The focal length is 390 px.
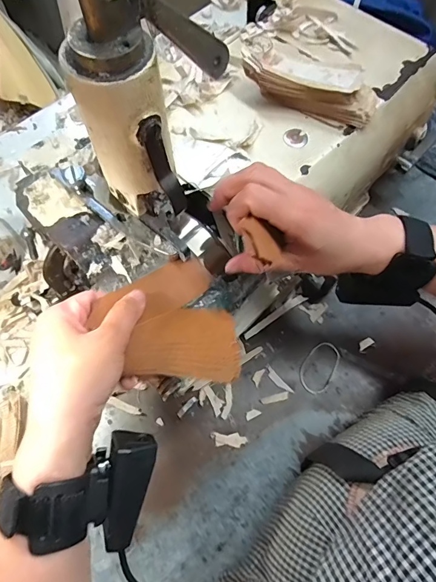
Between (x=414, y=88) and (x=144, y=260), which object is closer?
(x=144, y=260)

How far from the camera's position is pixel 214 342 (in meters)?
0.29

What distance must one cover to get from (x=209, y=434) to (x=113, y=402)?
0.11 m

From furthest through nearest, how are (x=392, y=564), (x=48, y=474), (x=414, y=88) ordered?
(x=414, y=88) > (x=48, y=474) > (x=392, y=564)

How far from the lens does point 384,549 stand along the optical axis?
7.28 inches

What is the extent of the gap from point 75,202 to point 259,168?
0.559 ft

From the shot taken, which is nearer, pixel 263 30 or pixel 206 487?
pixel 206 487

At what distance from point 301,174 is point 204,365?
0.21m

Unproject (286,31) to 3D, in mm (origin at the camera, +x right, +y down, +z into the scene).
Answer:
(79, -298, 447)

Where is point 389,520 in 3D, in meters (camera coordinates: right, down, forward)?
(0.086, 0.115, 0.195)

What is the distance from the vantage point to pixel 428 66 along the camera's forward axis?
433 millimetres

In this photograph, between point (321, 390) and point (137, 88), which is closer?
point (137, 88)

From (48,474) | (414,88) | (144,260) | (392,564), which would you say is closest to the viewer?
(392,564)

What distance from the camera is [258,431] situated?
416mm

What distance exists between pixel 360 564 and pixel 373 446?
12.5cm

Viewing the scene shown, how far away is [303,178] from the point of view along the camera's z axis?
37.5cm

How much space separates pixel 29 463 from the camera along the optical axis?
22.0 cm

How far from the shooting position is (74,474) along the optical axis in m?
0.22

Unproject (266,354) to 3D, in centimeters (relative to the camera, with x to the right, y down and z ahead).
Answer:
(5.6, 7.3, 44.7)

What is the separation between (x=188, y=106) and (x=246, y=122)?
6.3cm

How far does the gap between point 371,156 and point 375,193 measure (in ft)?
0.35

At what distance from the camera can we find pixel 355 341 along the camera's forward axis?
45.4 centimetres

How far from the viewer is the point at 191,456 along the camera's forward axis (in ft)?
1.33
